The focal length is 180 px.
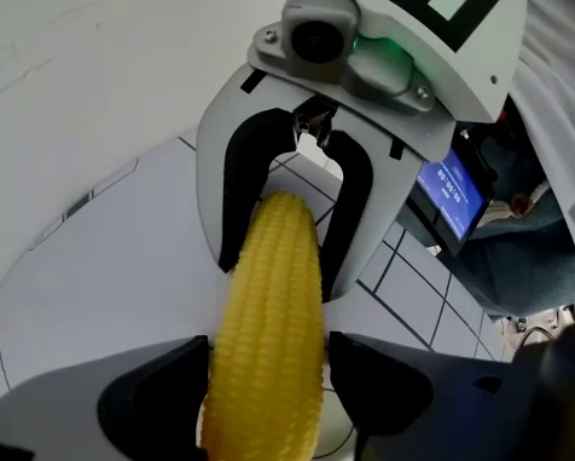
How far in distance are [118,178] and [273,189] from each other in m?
0.15

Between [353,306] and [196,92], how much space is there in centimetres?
26.3

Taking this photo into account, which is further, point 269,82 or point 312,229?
point 312,229

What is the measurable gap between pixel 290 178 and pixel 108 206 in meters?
0.17

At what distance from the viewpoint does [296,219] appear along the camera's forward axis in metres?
0.10

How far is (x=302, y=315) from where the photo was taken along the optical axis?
63 mm

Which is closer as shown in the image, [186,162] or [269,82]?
[269,82]

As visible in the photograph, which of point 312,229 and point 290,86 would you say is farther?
point 312,229

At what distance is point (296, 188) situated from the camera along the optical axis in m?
0.16

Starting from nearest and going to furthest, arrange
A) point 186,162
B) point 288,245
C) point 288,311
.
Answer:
point 288,311
point 288,245
point 186,162

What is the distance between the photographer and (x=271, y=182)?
0.16 m

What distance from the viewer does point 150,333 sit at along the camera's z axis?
0.259ft

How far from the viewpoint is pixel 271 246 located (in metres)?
0.08

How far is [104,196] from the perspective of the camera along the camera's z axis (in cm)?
12.1

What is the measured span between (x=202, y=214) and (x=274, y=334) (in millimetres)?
67

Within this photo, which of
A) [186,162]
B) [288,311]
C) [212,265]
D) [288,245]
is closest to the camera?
[288,311]

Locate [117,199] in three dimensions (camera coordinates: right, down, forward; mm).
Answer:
(-149, -32, 123)

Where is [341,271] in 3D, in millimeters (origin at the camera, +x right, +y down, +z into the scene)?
(26, 20, 86)

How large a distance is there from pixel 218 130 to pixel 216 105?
0.042 feet

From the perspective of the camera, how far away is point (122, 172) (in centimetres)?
14.0

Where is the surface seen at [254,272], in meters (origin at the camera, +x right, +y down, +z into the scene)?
(-0.014, 0.017, 0.073)

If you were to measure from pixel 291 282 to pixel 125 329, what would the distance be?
107 mm

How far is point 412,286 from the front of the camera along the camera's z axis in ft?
0.44
